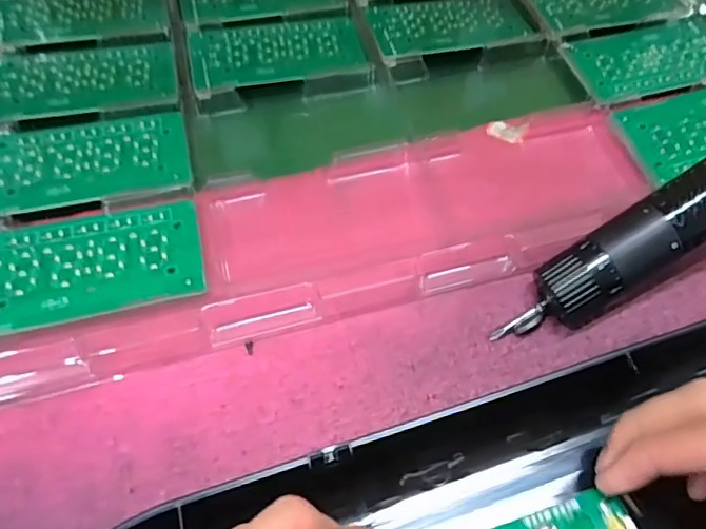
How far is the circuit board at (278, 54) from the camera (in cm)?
38.5
